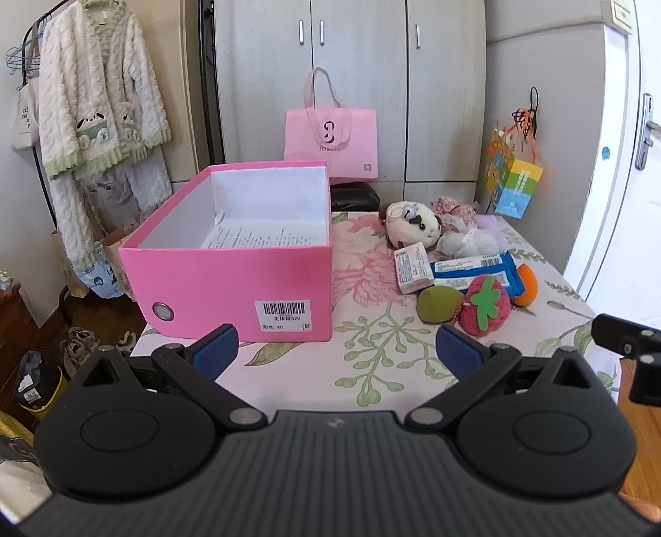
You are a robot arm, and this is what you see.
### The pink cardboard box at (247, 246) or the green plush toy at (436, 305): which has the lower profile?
The green plush toy.

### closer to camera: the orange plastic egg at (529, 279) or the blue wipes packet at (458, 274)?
The orange plastic egg.

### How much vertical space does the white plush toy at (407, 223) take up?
7.3 cm.

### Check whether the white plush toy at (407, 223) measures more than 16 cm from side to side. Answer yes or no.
No.

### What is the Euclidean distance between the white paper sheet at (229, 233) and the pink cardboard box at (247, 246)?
6.3 cm.

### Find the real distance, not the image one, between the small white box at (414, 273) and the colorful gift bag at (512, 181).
66.9 cm.

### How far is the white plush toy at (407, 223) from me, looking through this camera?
41.7 cm.

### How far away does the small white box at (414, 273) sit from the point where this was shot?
35.7 cm.

